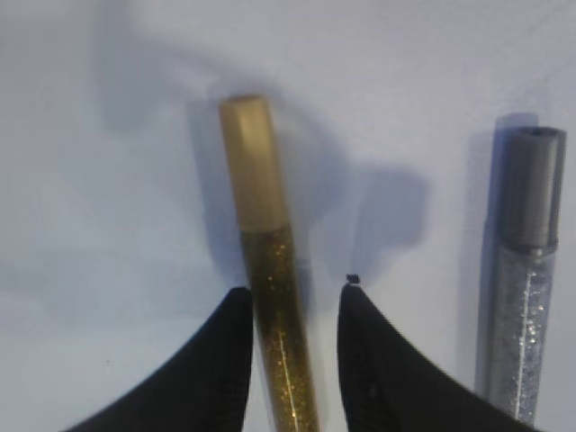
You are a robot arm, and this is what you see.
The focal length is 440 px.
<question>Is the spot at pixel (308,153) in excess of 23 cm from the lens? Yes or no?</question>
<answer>no</answer>
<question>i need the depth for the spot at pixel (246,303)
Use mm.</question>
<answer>It's roughly 106 mm from the lens.</answer>
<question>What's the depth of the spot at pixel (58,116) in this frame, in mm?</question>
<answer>The depth is 107 mm.</answer>
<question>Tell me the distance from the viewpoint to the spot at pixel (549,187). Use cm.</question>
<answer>Its depth is about 11.5 cm.</answer>
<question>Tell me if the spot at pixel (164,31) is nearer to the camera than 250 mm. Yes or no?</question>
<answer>yes</answer>
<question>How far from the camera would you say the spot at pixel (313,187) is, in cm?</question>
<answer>Maybe 11.9 cm.</answer>
